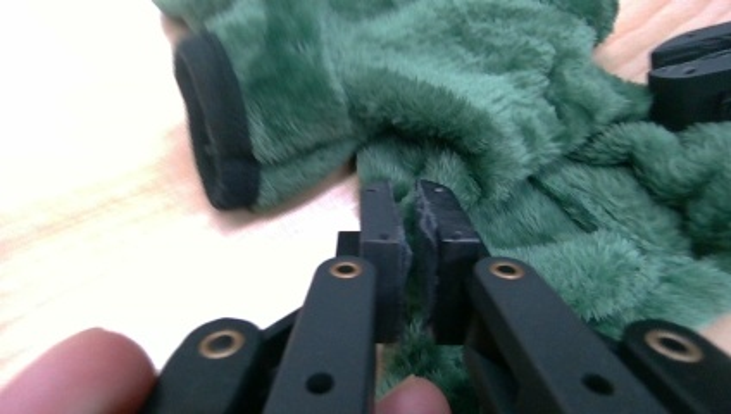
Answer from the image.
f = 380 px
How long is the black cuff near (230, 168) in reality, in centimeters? 4.7 centimeters.
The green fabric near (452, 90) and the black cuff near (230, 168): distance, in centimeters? 7.0 centimeters.
